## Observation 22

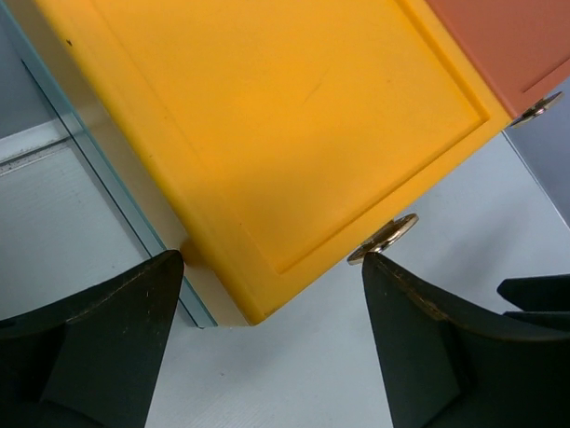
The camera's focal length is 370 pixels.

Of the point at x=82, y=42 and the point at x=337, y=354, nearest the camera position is the point at x=82, y=42.
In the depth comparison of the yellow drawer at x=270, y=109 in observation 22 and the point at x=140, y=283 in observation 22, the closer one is the point at x=140, y=283 in observation 22.
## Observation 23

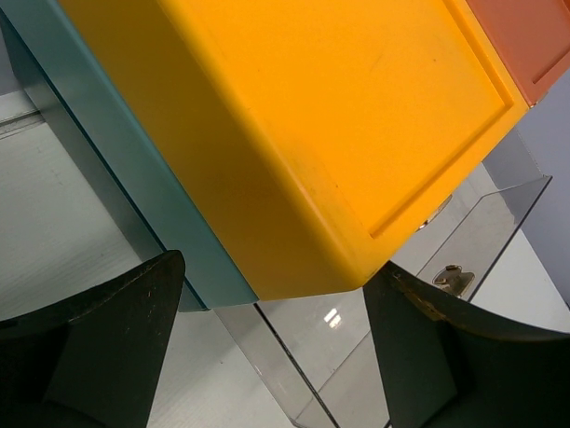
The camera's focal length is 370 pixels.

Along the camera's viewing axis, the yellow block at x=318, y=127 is one hundred twenty-four millimetres out.
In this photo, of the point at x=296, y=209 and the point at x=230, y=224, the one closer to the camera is the point at x=296, y=209.
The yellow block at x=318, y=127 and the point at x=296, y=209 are thirty millimetres apart.
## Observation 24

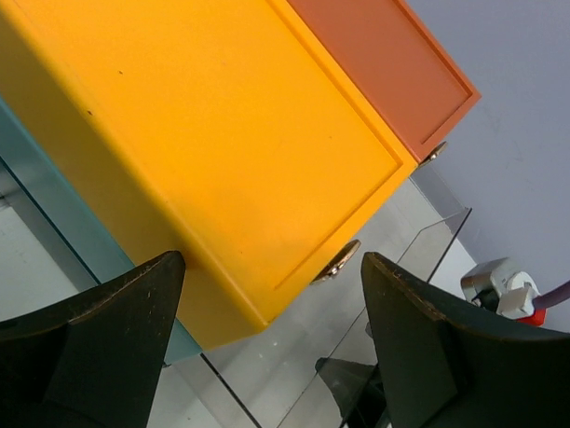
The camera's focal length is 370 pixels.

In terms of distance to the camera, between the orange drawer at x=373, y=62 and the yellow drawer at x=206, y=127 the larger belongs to the orange drawer.
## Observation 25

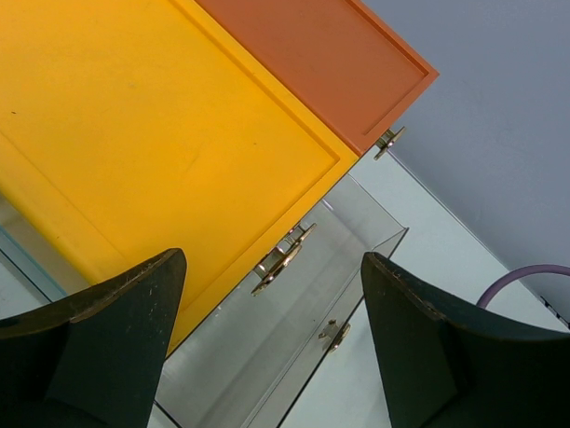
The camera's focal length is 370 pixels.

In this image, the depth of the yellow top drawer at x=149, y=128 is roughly one hundred eighty-seven millimetres.
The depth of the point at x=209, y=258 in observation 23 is one hundred ninety-five millimetres.
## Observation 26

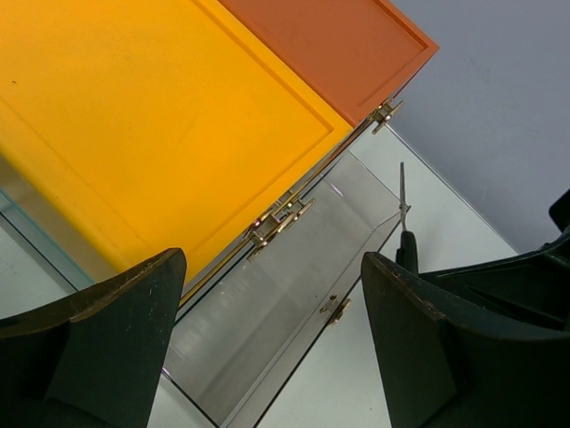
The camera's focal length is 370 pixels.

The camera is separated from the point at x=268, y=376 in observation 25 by three hundred seventy-eight millimetres.
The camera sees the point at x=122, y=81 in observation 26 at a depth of one hundred ninety-two millimetres.
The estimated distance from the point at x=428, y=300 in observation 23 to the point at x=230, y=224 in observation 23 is eighty-nine millimetres.
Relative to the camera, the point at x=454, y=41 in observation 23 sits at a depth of one hundred eighty-five millimetres.
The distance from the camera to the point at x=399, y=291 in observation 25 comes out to one hundred two millimetres.
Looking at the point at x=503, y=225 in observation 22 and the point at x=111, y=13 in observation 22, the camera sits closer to the point at x=111, y=13 in observation 22.
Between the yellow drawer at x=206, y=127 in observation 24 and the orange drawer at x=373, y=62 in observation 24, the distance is one hundred sixty-five millimetres.
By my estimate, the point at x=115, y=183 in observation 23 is two hundred forty-four millimetres from the camera.
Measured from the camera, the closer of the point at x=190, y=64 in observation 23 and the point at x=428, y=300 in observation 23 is the point at x=428, y=300 in observation 23.
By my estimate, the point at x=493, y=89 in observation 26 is five hundred fifty-seven millimetres from the camera.
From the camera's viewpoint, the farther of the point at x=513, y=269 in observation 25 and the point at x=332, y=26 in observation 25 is the point at x=513, y=269 in observation 25.
